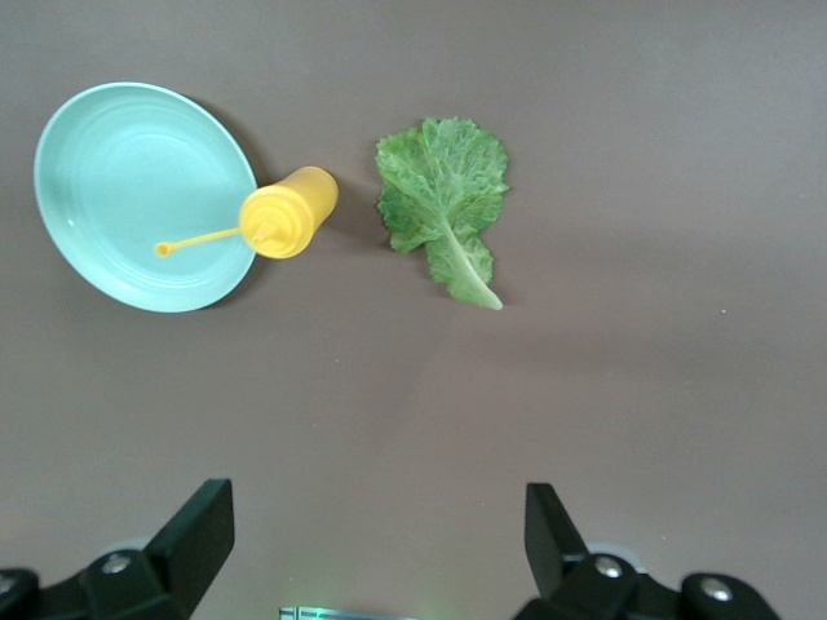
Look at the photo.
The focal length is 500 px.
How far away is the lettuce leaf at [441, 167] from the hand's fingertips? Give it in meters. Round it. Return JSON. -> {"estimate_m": 0.32}
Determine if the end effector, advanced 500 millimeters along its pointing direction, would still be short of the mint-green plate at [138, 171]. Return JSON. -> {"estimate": false}
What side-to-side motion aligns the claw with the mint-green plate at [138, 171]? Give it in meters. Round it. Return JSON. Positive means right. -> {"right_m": -0.23}
